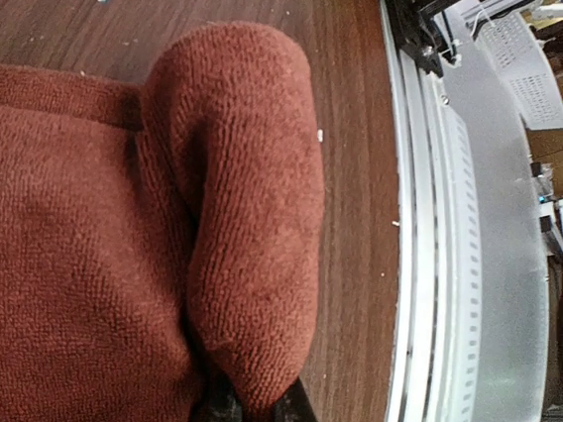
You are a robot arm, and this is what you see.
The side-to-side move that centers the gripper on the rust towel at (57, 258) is 5 centimeters to the left.
